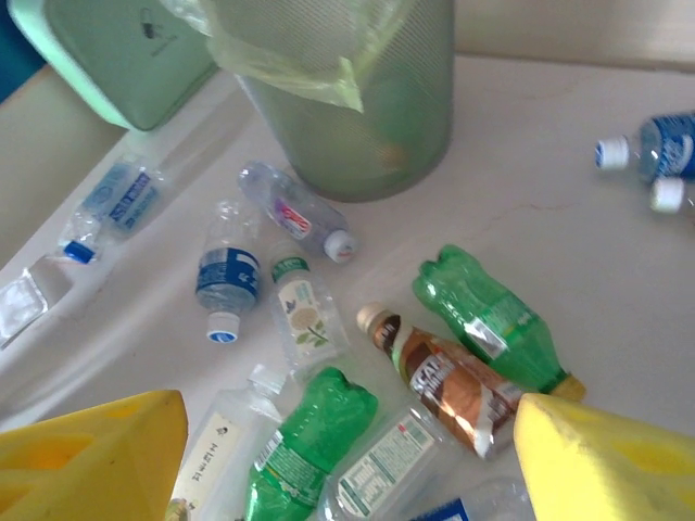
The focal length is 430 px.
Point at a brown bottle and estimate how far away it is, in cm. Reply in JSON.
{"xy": [464, 393], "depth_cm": 31.1}
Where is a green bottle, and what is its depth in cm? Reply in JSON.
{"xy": [337, 411], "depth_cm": 33.4}
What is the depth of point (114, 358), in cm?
48.3
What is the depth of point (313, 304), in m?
0.39
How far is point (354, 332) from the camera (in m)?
0.42
